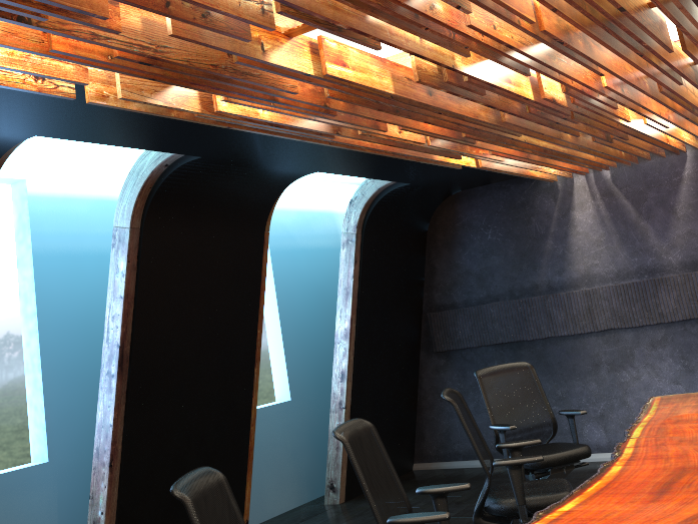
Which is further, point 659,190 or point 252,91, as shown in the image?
point 659,190

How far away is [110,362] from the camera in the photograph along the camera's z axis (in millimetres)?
6508

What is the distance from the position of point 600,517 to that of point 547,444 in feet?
12.1

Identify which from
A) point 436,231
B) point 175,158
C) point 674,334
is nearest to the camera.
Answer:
point 175,158

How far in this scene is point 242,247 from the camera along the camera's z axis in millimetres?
7561

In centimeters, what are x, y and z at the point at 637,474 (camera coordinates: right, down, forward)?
(138, 100, 453)

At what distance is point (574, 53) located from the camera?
468cm

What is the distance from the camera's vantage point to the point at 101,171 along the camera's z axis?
786cm

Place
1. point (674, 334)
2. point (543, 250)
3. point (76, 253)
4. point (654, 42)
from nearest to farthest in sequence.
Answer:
point (654, 42) → point (76, 253) → point (674, 334) → point (543, 250)

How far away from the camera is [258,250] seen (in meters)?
7.76

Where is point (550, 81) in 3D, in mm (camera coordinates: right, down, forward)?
(1311, -1170, 5700)

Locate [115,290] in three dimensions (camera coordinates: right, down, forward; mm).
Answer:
(-1719, 208, 6484)

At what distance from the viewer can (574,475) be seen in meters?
9.16

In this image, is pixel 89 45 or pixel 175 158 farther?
pixel 175 158

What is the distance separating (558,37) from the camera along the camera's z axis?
423 cm

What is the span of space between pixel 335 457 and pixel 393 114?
5045mm

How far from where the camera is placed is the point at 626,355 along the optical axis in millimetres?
9547

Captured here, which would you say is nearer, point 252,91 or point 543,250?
point 252,91

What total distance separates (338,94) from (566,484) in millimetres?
2863

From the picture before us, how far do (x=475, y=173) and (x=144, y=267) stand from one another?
391 centimetres

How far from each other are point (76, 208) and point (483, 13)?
4.69m

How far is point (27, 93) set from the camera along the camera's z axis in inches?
163

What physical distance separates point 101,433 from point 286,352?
11.6 feet
